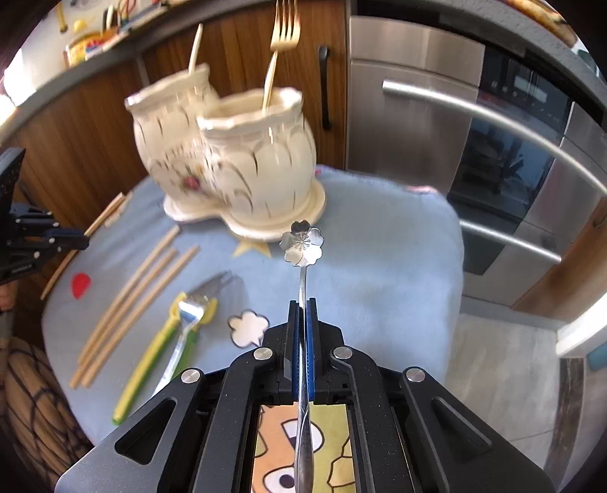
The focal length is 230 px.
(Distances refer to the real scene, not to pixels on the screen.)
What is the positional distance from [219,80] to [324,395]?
49.1 centimetres

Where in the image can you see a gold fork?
[283, 41]

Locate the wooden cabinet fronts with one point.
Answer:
(242, 49)

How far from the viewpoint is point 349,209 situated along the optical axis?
0.746 ft

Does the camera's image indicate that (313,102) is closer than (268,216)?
No

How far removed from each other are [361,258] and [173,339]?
0.559 ft

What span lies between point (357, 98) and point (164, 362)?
413mm

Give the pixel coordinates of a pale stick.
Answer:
(194, 47)

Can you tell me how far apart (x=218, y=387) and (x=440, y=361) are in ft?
0.483

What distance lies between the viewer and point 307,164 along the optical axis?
0.538ft

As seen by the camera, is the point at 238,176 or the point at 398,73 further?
the point at 398,73

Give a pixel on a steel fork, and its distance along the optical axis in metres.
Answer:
[185,322], 0.159 metres

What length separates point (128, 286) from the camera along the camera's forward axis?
187 mm

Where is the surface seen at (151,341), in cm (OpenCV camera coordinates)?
(-12.6, 7.5, 15.4)

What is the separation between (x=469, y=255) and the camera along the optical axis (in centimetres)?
43.7

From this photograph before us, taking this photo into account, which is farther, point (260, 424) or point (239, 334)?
point (239, 334)

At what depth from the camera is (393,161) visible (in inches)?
14.61

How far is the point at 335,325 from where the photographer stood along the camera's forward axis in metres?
0.160

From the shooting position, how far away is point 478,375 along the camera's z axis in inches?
20.35

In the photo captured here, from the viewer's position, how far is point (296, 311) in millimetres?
111

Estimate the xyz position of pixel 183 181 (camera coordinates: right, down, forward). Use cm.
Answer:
(-10.4, -6.0, 17.7)
